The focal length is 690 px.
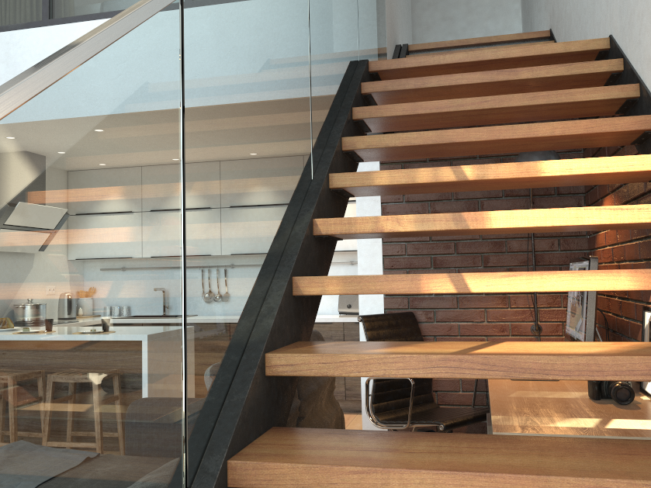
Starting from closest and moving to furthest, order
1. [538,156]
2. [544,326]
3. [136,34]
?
[136,34] → [538,156] → [544,326]

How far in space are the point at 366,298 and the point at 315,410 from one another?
5.69 feet

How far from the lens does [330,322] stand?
6249 mm

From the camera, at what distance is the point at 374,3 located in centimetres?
399

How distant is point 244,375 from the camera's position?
1.50m

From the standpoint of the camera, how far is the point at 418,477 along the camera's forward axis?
1.24 metres

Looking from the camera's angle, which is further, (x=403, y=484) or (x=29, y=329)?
(x=403, y=484)

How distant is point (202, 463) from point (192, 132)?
0.63 meters

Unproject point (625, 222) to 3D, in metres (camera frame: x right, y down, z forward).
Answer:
(0.81, -0.06, 1.90)

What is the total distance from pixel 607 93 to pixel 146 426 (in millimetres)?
2223

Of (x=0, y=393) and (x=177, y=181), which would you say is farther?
(x=177, y=181)

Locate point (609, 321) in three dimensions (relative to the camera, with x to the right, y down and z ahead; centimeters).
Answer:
(142, 39, 353)

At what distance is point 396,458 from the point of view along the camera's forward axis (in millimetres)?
1317

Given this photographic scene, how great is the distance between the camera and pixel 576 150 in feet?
13.5

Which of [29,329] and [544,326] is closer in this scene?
[29,329]

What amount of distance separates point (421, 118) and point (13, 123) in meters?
2.24

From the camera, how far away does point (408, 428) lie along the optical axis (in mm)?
4269

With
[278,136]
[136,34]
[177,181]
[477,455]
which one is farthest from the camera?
[278,136]

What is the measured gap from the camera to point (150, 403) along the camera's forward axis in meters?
1.11

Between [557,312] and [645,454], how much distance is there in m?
2.89

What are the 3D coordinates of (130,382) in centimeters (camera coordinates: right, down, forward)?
(-30, 21, 105)

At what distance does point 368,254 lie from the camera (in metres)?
4.37

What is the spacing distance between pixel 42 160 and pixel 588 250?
3.77m
